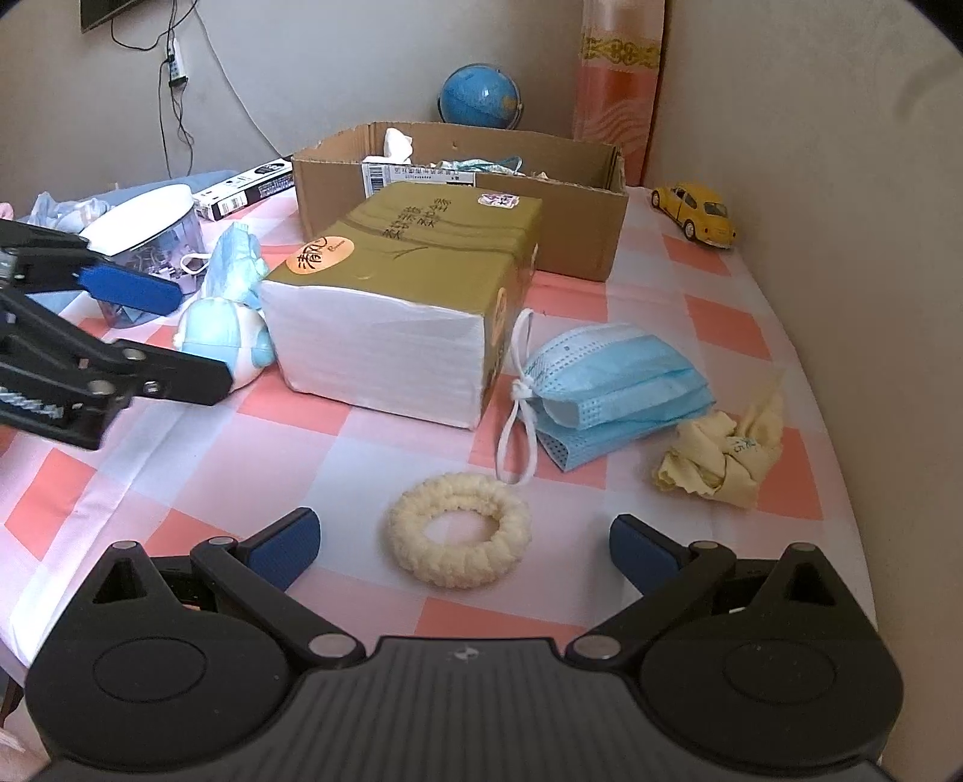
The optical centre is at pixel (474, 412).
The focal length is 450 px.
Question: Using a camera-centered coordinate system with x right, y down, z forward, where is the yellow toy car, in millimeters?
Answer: (207, -187, 341)

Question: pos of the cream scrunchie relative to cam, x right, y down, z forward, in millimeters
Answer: (-9, 47, 136)

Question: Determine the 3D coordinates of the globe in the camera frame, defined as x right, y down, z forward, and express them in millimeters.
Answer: (39, -752, 874)

